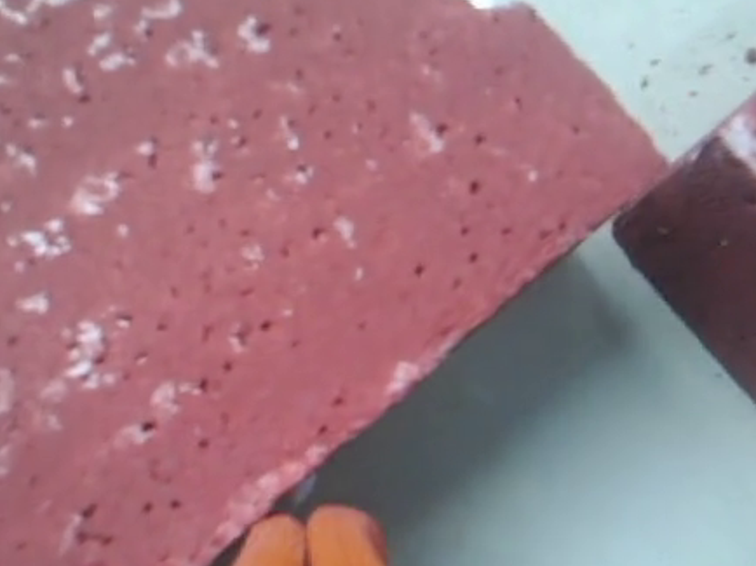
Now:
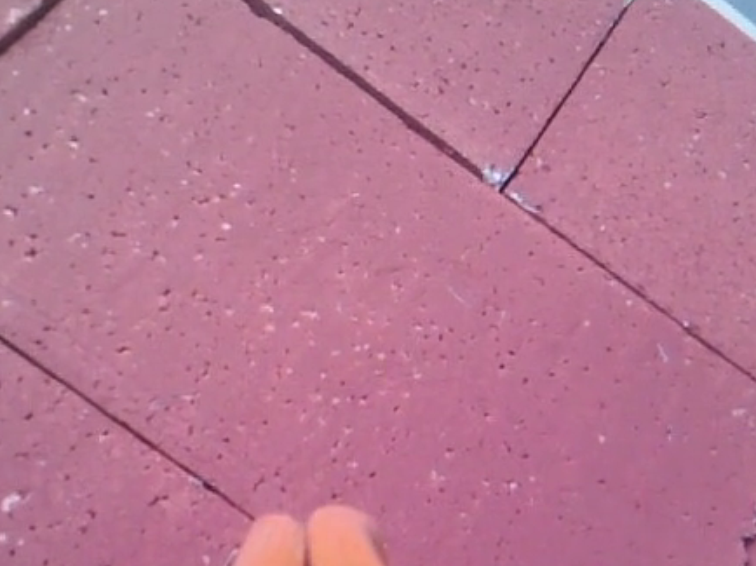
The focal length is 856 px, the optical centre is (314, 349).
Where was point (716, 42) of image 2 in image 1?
out of view
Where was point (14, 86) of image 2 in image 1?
out of view
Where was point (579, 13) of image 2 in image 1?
out of view
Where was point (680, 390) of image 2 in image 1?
out of view
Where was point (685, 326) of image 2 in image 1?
out of view
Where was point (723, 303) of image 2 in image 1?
out of view
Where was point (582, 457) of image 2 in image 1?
out of view
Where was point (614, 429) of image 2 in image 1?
out of view
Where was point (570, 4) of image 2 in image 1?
out of view
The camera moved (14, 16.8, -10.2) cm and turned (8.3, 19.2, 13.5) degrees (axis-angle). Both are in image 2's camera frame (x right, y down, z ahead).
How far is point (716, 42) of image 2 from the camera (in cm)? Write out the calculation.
Same point in image 1: out of view, so can't triangulate
Depth by eye ≈ 29.4 cm
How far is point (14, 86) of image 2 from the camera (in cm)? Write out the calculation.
Same point in image 1: out of view, so can't triangulate
Depth by eye ≈ 22.0 cm
